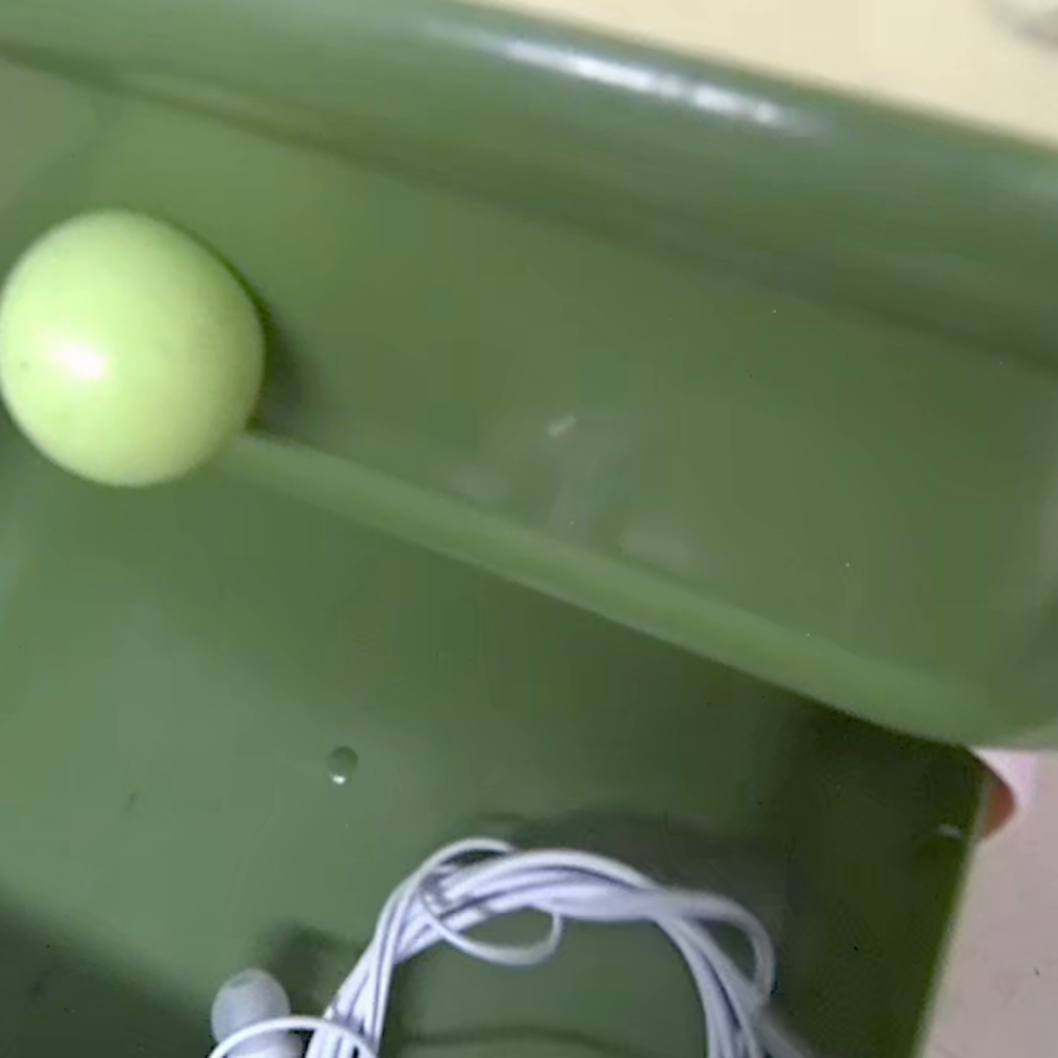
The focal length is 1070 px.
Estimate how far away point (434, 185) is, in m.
0.082
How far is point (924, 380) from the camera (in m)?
0.077
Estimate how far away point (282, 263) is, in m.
0.099
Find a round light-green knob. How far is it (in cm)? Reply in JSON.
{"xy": [131, 327], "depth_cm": 10.0}
